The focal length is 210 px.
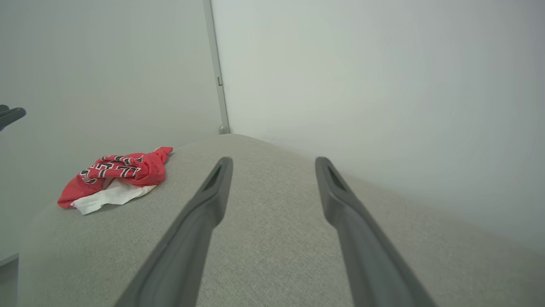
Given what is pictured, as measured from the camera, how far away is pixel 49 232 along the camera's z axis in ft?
1.057

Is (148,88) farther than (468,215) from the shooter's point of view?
Yes

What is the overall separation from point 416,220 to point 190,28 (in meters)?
0.900

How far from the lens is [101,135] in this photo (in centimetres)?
66.9

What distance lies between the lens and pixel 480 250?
26.4 cm

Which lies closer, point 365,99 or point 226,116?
point 365,99

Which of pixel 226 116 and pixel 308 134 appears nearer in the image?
pixel 308 134

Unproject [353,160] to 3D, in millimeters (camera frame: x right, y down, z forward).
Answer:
(239, 27, 604)

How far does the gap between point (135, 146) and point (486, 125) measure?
0.985 m

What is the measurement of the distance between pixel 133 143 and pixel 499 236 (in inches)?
38.42

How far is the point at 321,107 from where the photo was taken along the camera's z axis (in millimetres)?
619

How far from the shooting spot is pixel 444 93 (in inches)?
16.05

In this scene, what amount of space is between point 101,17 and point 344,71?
0.709 m

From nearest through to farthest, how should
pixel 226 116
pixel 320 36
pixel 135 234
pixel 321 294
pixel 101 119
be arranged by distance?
pixel 321 294
pixel 135 234
pixel 320 36
pixel 101 119
pixel 226 116

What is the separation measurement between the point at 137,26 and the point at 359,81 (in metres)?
0.703

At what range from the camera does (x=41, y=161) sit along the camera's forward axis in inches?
22.58

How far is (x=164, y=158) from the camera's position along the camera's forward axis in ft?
1.604

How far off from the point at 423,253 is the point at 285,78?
0.580m

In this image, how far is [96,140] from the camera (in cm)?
66.2

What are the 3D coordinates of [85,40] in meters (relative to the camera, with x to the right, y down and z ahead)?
(-0.531, -0.316, 0.570)

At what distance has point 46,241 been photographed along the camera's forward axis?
0.306m

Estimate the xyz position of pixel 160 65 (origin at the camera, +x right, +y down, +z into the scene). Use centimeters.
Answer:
(-39.6, -30.7, 73.9)

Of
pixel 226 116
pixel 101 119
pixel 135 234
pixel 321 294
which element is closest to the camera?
pixel 321 294
